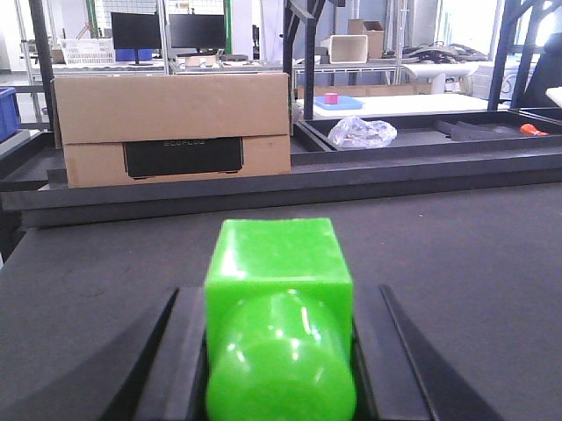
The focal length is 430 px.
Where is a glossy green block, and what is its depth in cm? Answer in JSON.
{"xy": [279, 287], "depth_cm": 9.0}
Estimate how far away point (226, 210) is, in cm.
92.4
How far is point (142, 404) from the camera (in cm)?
7.6
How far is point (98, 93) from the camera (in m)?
0.818
